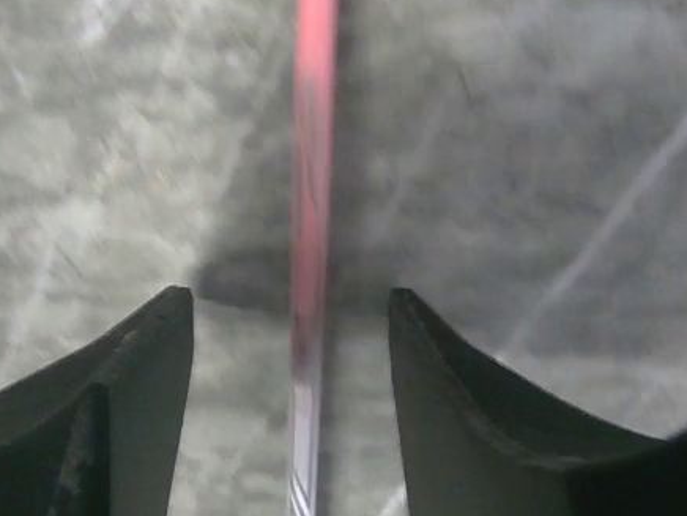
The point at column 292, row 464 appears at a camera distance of 178 millimeters.
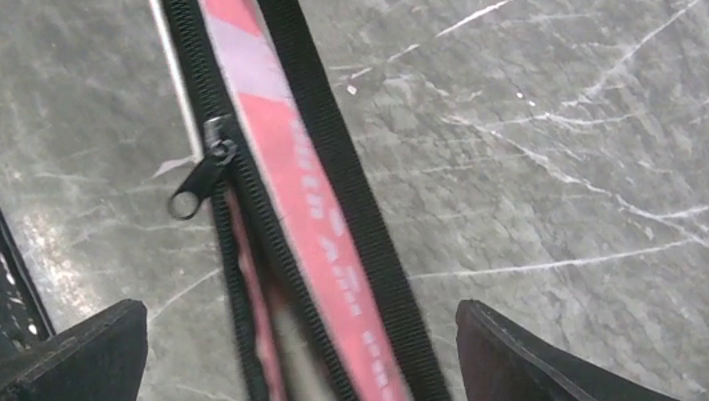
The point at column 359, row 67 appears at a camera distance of 427 millimeters.
